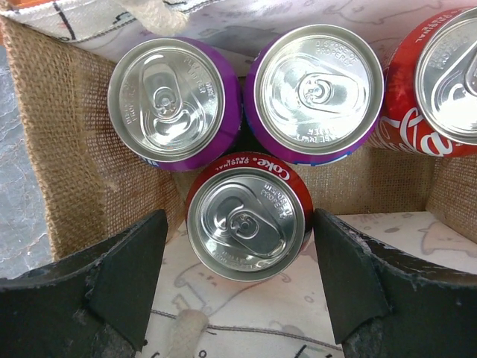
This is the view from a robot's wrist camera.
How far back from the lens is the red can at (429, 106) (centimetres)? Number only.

11.9

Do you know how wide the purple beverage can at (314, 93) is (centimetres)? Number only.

5.8

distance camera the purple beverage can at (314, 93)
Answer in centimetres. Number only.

12.3

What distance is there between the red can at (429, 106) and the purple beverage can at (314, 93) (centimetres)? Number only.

4.8

